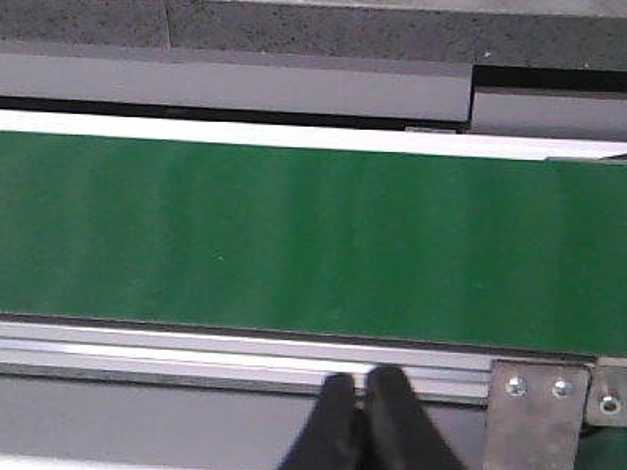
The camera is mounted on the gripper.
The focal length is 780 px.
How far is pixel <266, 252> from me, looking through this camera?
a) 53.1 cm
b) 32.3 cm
b) 32.3 cm
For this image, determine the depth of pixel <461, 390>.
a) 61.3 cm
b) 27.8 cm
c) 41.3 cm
b) 27.8 cm
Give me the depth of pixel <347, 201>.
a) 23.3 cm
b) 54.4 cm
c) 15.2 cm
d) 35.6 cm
d) 35.6 cm
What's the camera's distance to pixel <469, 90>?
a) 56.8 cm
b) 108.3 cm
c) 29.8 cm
a) 56.8 cm
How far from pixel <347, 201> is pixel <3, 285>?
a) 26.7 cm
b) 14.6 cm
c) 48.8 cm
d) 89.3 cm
b) 14.6 cm
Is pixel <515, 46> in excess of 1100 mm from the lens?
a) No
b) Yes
a) No
